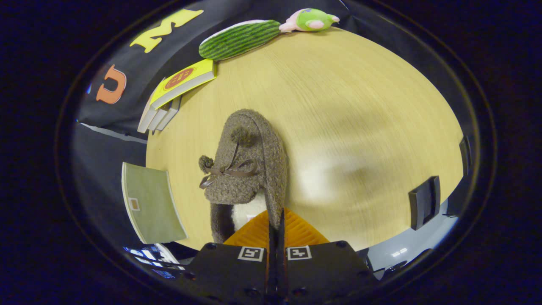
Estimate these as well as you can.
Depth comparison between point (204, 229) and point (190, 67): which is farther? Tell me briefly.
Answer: Ranking point (204, 229) and point (190, 67) by depth, the farther comes out as point (190, 67).
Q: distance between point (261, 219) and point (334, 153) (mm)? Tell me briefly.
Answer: Point (261, 219) and point (334, 153) are 123 mm apart.
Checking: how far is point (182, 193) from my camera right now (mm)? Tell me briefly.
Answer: Point (182, 193) is at a depth of 292 mm.
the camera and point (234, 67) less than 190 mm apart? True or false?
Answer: False.
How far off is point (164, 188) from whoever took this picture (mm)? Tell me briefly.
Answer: The distance between the lens and point (164, 188) is 310 mm.
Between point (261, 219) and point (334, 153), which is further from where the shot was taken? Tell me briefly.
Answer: Of the two, point (334, 153) and point (261, 219), the farther is point (334, 153).
